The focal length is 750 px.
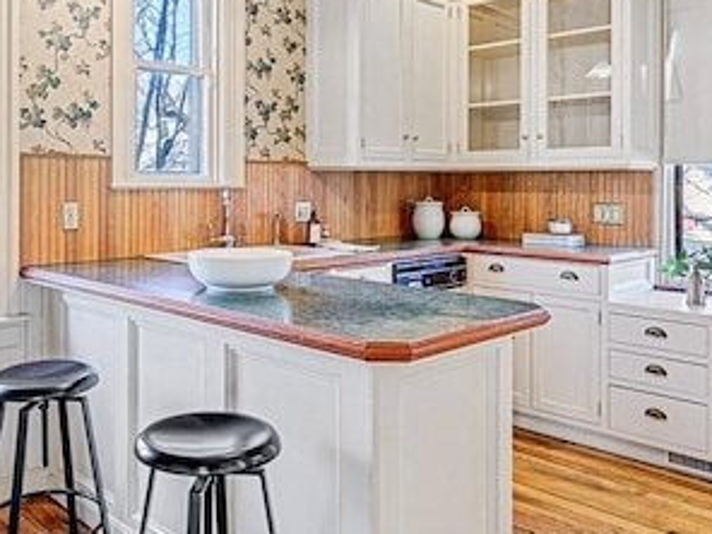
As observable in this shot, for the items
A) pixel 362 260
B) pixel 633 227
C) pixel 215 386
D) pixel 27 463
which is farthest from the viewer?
pixel 633 227

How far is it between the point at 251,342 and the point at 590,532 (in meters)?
1.58

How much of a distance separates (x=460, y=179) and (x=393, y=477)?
129 inches

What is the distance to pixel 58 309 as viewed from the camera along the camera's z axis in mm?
2834

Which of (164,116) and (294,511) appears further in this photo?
(164,116)

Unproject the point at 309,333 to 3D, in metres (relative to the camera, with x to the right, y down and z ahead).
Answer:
(-0.12, 0.15, 1.77)

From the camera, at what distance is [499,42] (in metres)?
4.25

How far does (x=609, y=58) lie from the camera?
388 cm

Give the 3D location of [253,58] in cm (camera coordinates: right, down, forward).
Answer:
(-52, -105, 363)

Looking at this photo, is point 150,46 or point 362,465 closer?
point 362,465

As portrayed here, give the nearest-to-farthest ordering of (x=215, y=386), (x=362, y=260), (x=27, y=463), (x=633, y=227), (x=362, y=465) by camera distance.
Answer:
(x=362, y=465), (x=215, y=386), (x=27, y=463), (x=362, y=260), (x=633, y=227)

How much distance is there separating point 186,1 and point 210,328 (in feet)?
6.38

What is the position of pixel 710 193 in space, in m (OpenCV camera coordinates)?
(1.77, -0.39, 4.01)

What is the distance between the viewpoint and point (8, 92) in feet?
8.71

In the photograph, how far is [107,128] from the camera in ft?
9.92

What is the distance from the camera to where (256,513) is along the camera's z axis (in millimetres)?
2075

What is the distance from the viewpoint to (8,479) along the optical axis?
283cm

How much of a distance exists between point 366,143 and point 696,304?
1.67m

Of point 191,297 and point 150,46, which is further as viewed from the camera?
point 150,46

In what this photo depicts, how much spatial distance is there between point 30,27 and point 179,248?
1.17 metres

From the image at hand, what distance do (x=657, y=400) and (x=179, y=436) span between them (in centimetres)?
250

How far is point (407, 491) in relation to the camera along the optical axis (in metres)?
1.86

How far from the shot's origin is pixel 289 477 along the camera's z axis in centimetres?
198
